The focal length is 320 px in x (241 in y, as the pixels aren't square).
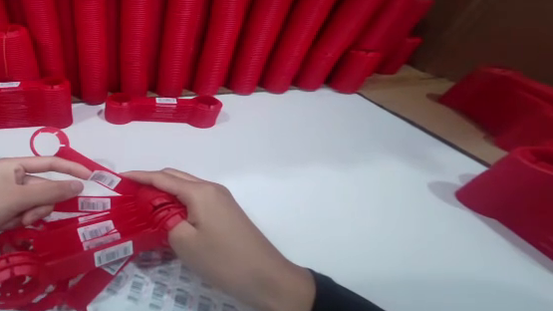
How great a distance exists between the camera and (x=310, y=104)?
546 millimetres

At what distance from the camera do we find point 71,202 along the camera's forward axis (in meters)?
0.241

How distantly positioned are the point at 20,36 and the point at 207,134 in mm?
281

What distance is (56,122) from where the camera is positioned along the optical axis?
1.107ft

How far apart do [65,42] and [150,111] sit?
0.164 m

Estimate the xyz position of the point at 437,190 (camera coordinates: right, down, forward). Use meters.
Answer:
(0.143, 0.036, 0.461)

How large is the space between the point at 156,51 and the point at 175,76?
0.060m

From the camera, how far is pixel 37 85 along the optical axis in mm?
286

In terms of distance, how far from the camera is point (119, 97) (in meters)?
0.359

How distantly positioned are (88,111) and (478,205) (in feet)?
1.375

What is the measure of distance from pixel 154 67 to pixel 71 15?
0.154 m

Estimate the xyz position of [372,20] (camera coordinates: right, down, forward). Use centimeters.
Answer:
(13.1, -23.8, 49.0)

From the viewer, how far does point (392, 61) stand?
0.651m

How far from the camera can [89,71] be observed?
358 mm

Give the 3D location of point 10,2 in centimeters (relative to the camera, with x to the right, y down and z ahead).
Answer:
(-26.2, -20.9, 23.1)

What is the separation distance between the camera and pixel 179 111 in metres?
0.404

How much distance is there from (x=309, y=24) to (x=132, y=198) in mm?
387

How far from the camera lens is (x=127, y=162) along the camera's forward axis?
34.6cm
